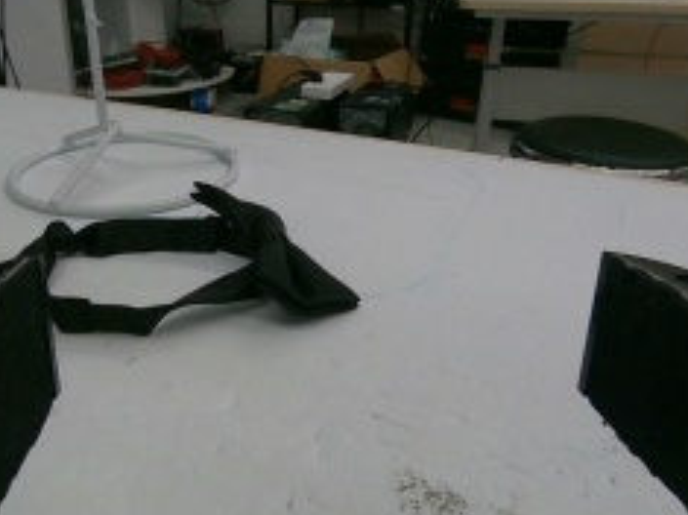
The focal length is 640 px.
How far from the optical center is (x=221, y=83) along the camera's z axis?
307.9cm

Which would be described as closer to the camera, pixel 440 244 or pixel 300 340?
pixel 300 340

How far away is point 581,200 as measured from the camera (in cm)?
36.1

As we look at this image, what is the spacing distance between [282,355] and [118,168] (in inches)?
8.67

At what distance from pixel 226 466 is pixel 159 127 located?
13.68 inches

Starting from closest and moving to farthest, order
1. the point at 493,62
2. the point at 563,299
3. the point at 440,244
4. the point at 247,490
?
the point at 247,490 < the point at 563,299 < the point at 440,244 < the point at 493,62

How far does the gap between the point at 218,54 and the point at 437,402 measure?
3.349 metres

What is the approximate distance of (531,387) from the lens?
0.215 metres

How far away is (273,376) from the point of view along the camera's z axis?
0.211 metres

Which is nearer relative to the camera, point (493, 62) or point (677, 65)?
point (493, 62)

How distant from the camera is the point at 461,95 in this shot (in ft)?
9.217

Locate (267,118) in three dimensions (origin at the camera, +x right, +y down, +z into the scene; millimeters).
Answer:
(-202, -363, 1655)

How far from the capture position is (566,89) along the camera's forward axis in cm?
176.2

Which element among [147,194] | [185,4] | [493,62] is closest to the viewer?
[147,194]

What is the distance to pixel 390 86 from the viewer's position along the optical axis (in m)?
1.983

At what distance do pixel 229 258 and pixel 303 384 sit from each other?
0.092 m

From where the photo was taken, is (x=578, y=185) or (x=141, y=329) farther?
(x=578, y=185)

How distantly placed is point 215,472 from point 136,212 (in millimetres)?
185

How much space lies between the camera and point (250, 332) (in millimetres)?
232

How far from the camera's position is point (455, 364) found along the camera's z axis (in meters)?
0.224

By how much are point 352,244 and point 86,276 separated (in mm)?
122

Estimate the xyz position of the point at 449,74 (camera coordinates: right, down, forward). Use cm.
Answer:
(43.3, -77.4, 278.6)

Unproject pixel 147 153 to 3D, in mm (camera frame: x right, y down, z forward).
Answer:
(-130, -69, 408)
